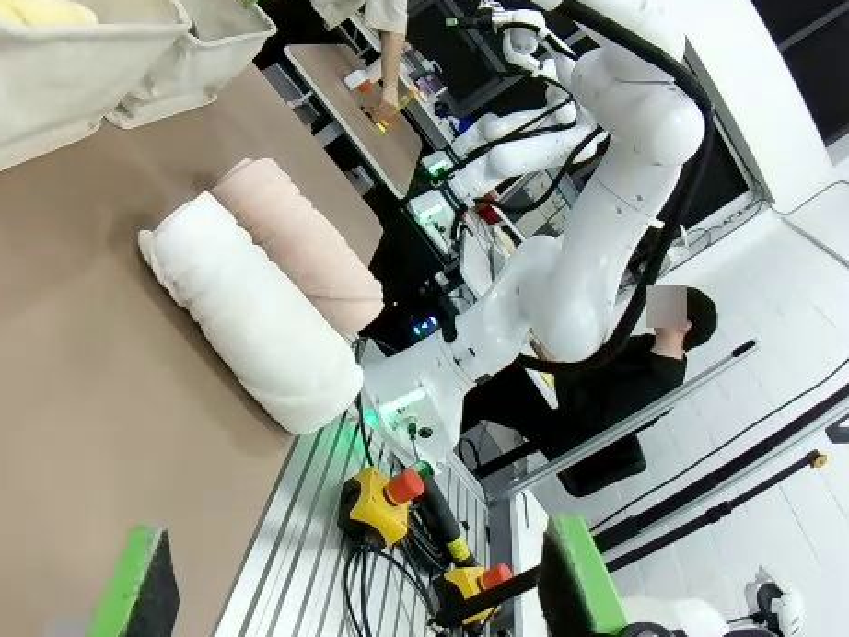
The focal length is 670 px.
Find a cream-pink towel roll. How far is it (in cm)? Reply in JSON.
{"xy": [282, 221], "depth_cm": 66.1}
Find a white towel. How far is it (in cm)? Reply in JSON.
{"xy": [282, 350], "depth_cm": 50.9}
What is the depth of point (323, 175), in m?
1.013
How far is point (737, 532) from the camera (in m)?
2.608
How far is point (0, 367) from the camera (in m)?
0.345
